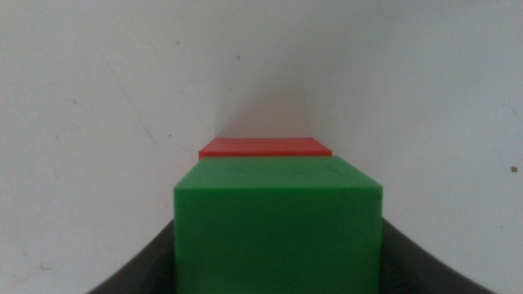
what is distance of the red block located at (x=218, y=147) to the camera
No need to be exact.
Depth: 165 mm.
